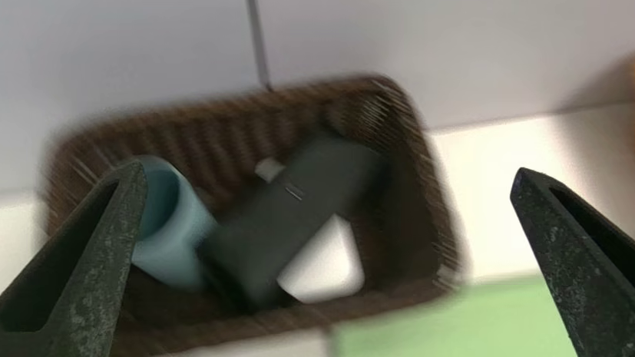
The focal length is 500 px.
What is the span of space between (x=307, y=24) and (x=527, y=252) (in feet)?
0.93

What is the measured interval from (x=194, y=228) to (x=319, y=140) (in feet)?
0.41

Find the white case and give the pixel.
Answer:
(323, 268)

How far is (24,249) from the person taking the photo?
1.522ft

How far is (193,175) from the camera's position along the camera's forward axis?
1.521 ft

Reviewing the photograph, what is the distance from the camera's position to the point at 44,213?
0.36 metres

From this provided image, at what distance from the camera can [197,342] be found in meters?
0.32

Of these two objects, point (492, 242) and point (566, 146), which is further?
point (566, 146)

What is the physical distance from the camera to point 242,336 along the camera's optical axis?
1.073 ft

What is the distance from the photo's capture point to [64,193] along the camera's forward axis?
379 mm

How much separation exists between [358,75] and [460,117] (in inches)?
5.50

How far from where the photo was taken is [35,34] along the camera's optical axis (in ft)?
1.09

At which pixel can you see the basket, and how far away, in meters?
(413,147), 0.395 meters

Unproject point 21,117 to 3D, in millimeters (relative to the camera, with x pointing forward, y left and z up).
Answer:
(398, 247, 51)

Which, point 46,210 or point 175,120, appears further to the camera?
point 175,120

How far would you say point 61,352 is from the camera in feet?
0.23

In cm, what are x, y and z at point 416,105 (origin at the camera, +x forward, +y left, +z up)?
(47.6, -9.3, 6.8)

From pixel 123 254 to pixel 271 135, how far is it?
345mm

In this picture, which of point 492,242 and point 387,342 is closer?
point 387,342
